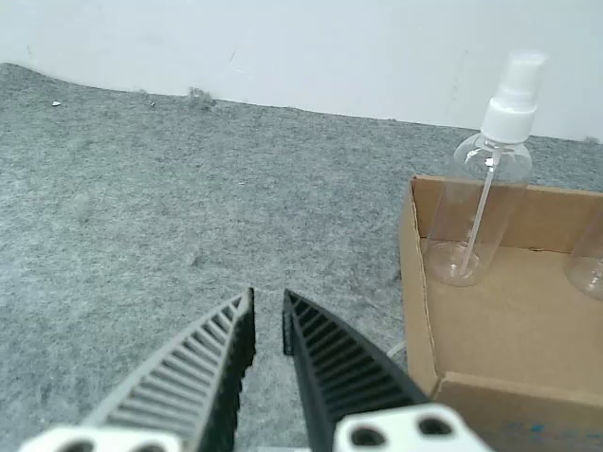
Prompt: depth check: the point at (108, 320) vs the point at (4, 169), which is farther
Response: point at (4, 169)

Prompt: Given 300 millimeters, is the point at (380, 154) nearer the camera than that? Answer yes or no.
Response: No

Prompt: Check the photo: how much farther is the point at (316, 76) than the point at (305, 260)? In millimetres, please.
Response: 183

Prompt: From where this photo was taken, how far away is the point at (15, 101)? In millimetres, please.
Response: 524

Prompt: Checking: how far is the point at (21, 274) from my camera right now? In millimetres, please.
Response: 330

Prompt: Find the distance between the point at (4, 169) and the point at (380, 154). In millimetres, please.
Response: 387

